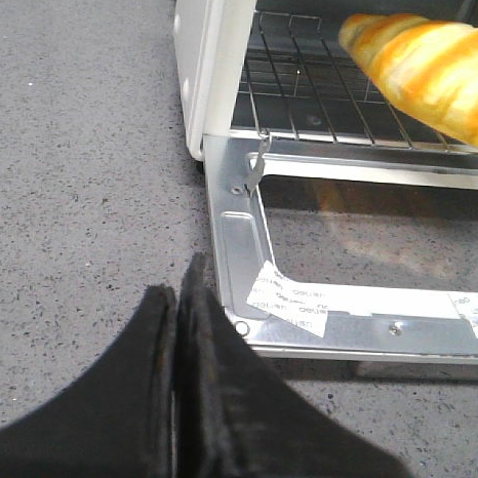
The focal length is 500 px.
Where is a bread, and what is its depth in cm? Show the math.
Pixel: (444, 72)
Edge pixels: (415, 118), (458, 22)
Apparent span = sqrt((458 - 415)**2 + (118 - 22)**2) = 105 px
True span ~ 6.4 cm
Depth = focal length * true span / apparent span = 500 * 6.4 / 105 = 30.5 cm
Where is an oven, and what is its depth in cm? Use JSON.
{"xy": [362, 226], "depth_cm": 34.6}
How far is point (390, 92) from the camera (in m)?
0.309
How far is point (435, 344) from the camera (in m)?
0.234
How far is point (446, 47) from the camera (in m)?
0.295
